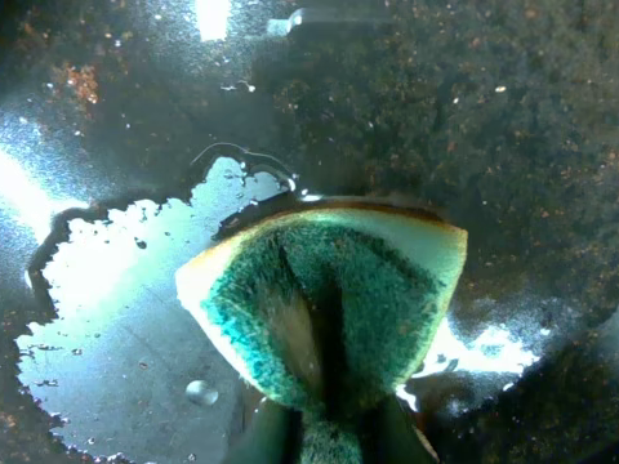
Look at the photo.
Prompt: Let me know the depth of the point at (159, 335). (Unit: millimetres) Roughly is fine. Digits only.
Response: 101

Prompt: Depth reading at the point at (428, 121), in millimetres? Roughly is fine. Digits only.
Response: 83

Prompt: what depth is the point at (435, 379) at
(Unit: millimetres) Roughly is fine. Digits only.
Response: 103

